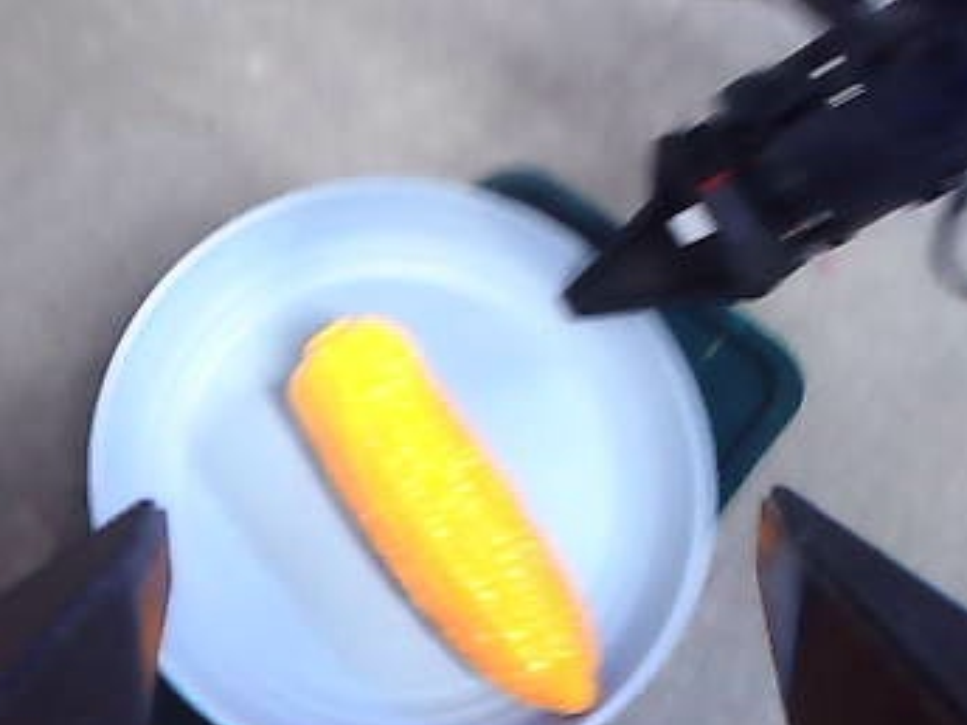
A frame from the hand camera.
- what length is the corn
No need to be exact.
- 15 cm
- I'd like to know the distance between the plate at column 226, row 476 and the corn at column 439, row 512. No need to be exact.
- 9 cm
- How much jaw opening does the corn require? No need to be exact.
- 5 cm
